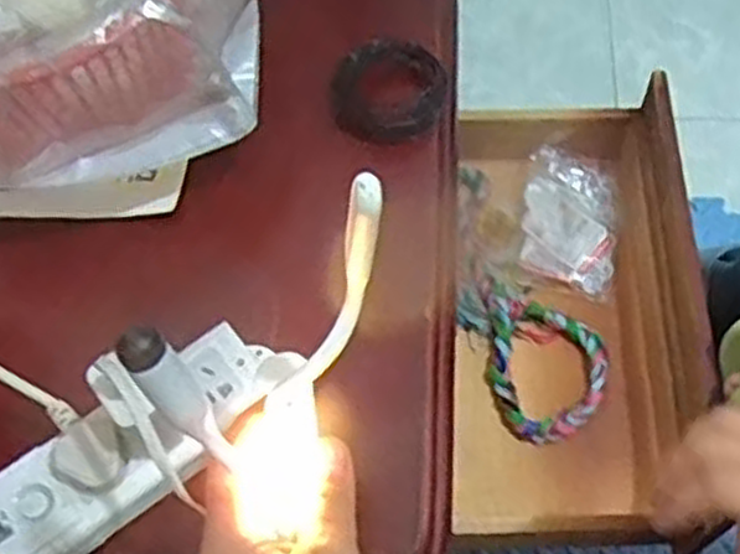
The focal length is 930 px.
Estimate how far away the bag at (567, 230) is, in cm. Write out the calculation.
Edge pixels: (573, 154), (563, 282)
Physical size ≈ 11.1 cm
Apparent size = √((573 - 563)² + (282 - 154)²) = 128 px
Depth = focal length × physical size / apparent size = 930 × 11.1 / 128 = 80.6 cm
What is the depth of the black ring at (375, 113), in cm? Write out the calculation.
Edge pixels: (330, 90), (448, 90)
Physical size ≈ 8.0 cm
Apparent size = 448 - 330 = 118 px
Depth = focal length × physical size / apparent size = 930 × 8.0 / 118 = 63.1 cm
